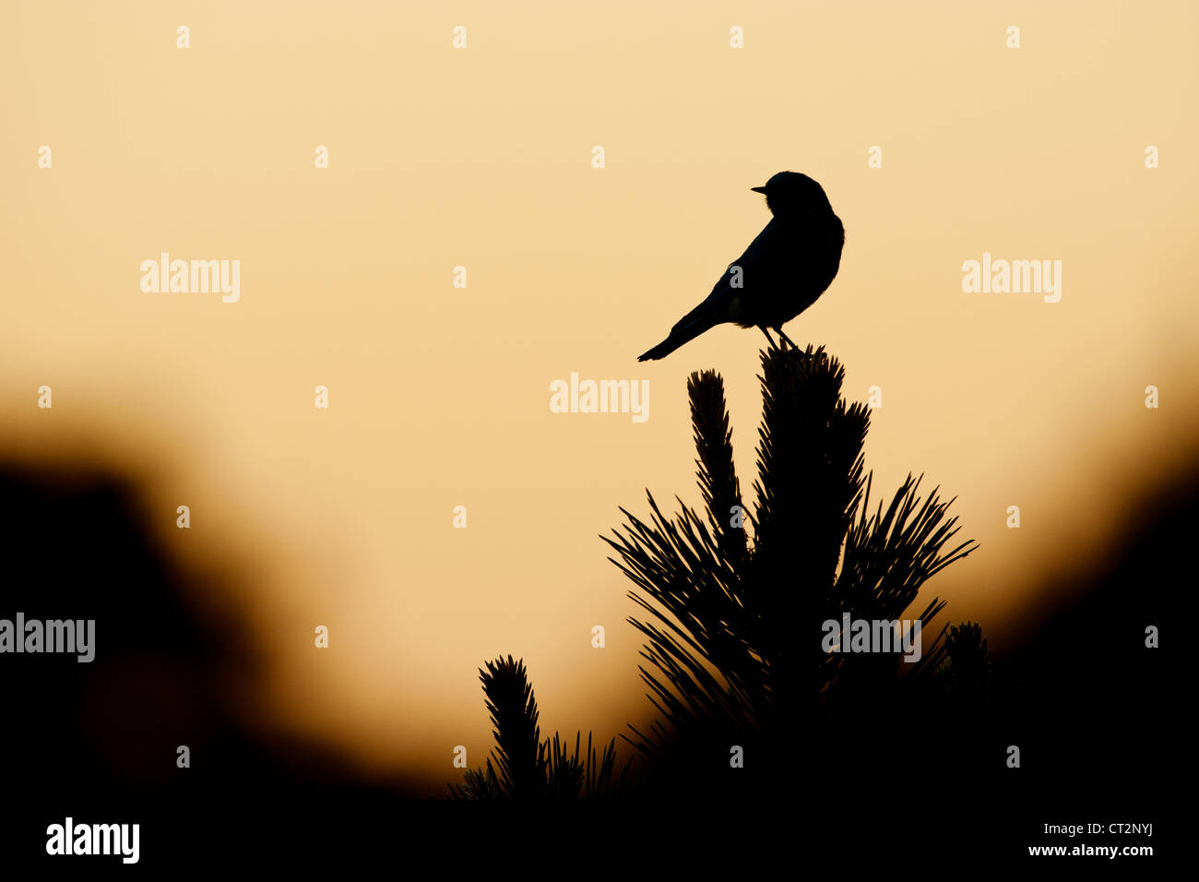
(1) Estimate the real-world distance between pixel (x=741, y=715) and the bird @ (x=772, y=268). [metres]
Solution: 0.368 metres
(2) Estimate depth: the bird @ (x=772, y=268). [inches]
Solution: 25.5 inches
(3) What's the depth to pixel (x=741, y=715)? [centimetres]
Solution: 32.2 centimetres
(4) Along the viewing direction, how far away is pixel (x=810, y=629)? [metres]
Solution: 0.321 metres
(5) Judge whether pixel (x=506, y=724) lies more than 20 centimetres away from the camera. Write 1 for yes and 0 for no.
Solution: 1
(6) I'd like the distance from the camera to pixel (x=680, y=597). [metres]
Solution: 0.332 metres
